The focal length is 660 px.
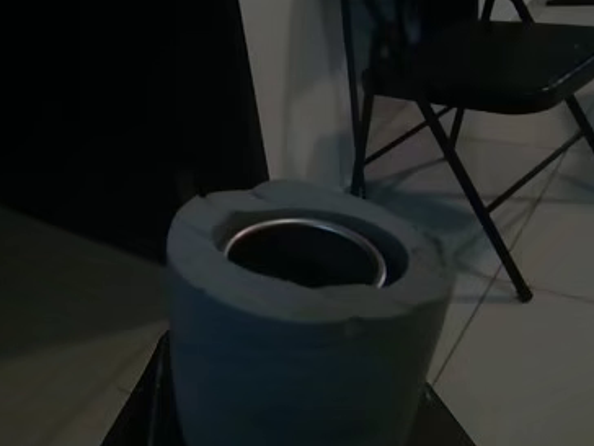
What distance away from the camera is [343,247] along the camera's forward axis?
0.249 feet

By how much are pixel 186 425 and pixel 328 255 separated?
2.5cm

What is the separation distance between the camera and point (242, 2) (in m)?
1.043

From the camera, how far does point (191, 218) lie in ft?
0.232

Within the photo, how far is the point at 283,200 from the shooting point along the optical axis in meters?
0.078

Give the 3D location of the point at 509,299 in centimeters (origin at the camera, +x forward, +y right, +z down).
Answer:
(124.8, 37.2, 13.4)

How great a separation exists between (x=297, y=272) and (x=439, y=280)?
0.019 meters

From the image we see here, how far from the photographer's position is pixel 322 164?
4.547 feet

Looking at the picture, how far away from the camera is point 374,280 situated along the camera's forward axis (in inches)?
2.90

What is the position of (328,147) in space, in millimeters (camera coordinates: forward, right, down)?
(1392, 60, -157)

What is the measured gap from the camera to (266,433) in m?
0.058

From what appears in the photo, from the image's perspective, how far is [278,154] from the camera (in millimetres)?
1231

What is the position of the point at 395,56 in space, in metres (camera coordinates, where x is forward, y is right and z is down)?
(1.168, 0.166, -0.289)

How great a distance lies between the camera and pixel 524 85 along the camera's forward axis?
1.089 metres

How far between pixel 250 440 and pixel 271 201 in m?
0.028
